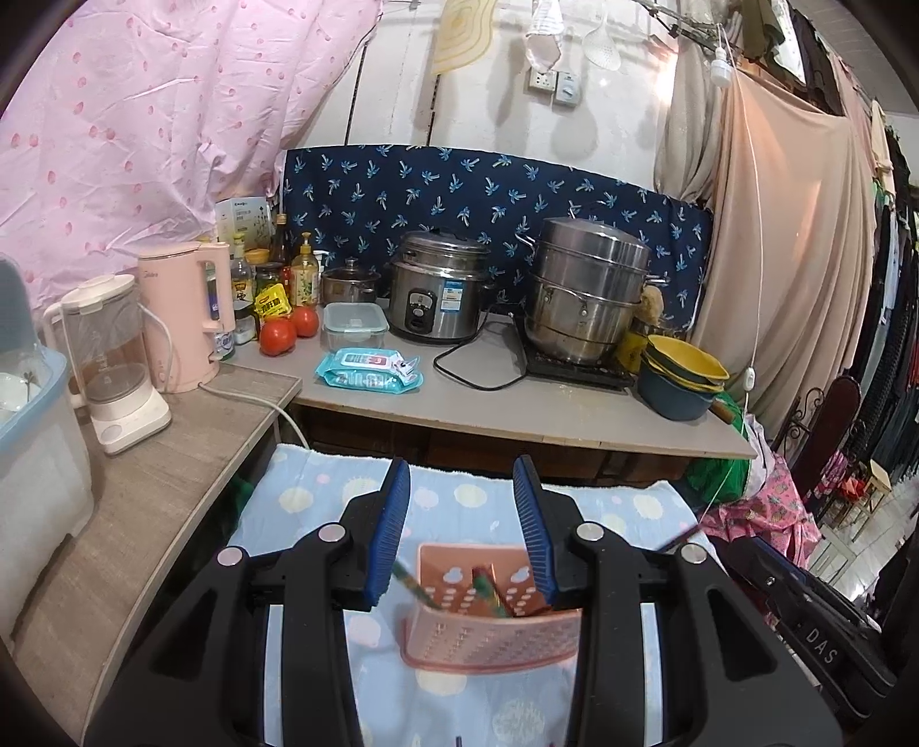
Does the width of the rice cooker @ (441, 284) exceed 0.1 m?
yes
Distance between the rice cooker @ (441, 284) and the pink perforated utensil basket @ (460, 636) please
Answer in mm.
~718 mm
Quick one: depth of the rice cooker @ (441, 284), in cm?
Looks like 80 cm.
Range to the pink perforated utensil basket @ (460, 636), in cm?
About 21 cm.
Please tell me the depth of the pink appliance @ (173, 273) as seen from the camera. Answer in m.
I'd estimate 0.40 m.
